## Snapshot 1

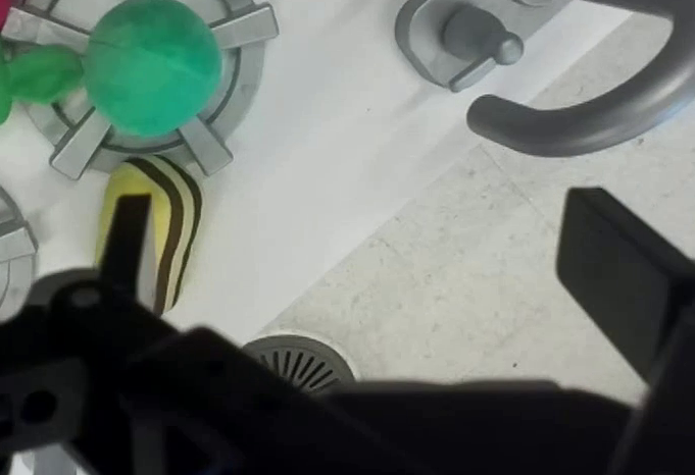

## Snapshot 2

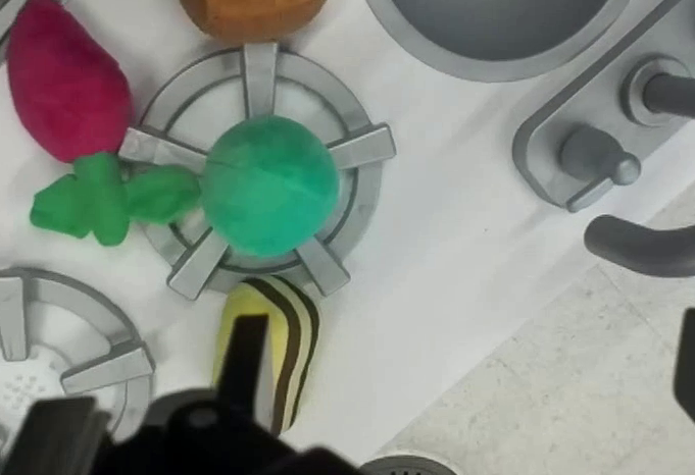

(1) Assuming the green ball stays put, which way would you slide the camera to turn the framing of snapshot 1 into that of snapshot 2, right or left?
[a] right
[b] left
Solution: b
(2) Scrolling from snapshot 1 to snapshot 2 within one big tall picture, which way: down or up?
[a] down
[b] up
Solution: b
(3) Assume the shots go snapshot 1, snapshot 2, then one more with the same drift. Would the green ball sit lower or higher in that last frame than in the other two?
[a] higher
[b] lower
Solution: b
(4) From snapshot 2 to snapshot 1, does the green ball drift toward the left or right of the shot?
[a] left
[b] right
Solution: a
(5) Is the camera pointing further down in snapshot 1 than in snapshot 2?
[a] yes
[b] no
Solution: a
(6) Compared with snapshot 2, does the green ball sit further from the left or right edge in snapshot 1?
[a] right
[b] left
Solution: a
